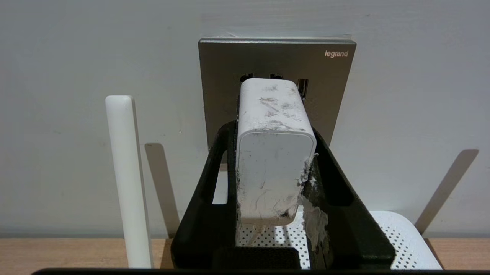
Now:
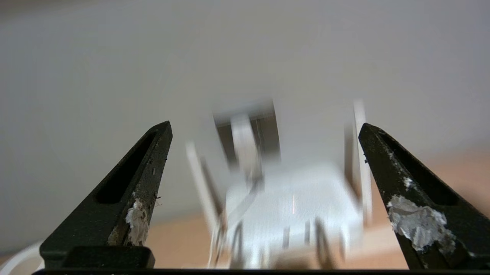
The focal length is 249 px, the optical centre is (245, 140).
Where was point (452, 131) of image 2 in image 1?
out of view
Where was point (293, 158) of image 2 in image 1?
hidden
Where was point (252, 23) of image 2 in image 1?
out of view
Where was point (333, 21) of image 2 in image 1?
out of view
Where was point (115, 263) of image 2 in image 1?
on the gripper
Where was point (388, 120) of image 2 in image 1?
out of view
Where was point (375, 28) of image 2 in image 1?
out of view
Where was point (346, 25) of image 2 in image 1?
out of view
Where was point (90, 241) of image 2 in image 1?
on the gripper
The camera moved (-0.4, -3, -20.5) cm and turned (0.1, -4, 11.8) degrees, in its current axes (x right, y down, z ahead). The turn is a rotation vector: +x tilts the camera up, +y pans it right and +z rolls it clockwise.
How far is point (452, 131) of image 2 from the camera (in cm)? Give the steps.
Same point in image 1: out of view, so can't triangulate
Estimated depth ≈ 43.1 cm
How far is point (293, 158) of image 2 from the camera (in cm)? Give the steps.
Same point in image 1: hidden, so can't triangulate
Estimated depth ≈ 42.8 cm
